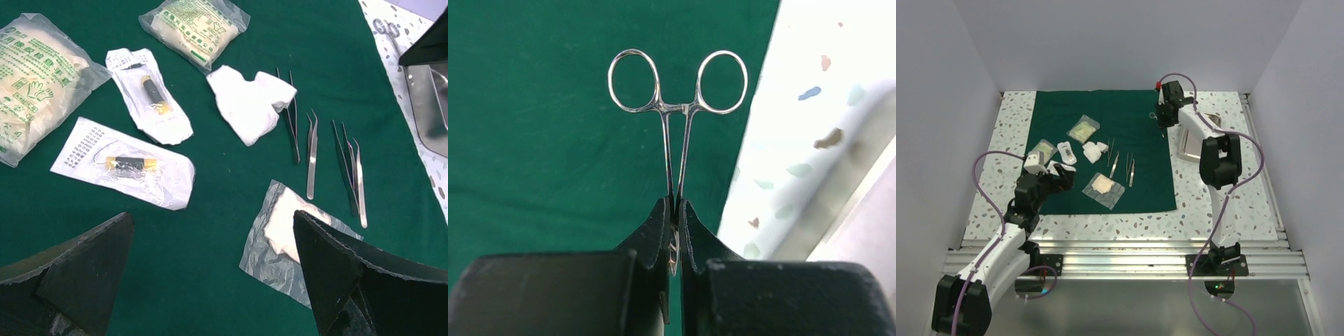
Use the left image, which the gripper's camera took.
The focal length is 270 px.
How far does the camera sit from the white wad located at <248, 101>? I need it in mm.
310 mm
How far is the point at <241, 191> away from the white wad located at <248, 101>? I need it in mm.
104 mm
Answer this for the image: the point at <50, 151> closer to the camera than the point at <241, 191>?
yes
